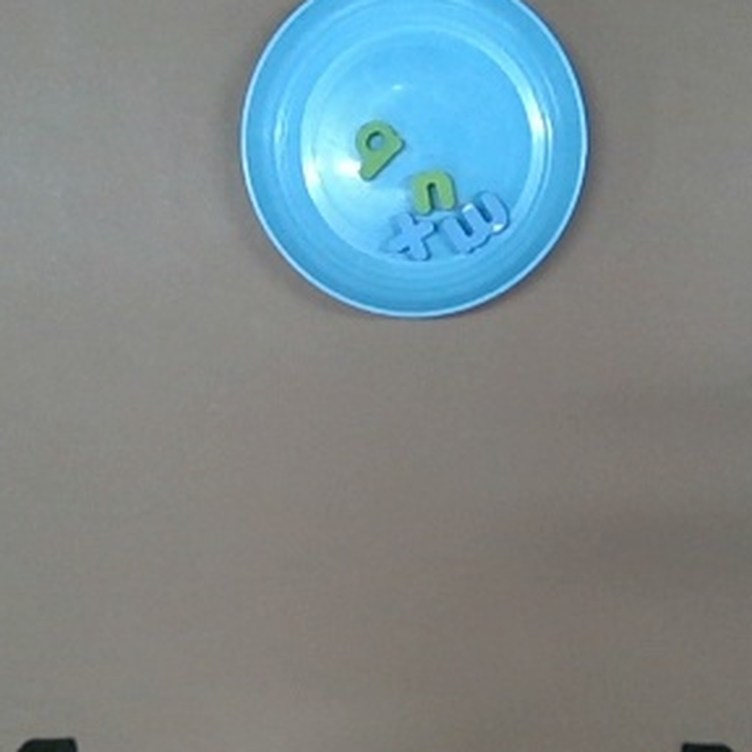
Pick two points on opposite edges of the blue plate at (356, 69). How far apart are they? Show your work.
Physical span ≈ 20.1 cm
Edges: (241, 141), (588, 141)
Span in the image = 588 - 241 = 347 px
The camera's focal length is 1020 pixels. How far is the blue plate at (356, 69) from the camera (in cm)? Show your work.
Distance = focal length * physical span / span in the image = 1020 * 20.1 / 347 = 59.1 cm
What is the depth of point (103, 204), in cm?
60.9
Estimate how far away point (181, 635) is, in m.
0.649
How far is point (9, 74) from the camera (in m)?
0.596
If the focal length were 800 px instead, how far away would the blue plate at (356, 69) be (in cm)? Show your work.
Distance = focal length * physical span / span in the image = 800 * 20.1 / 347 = 46.3 cm
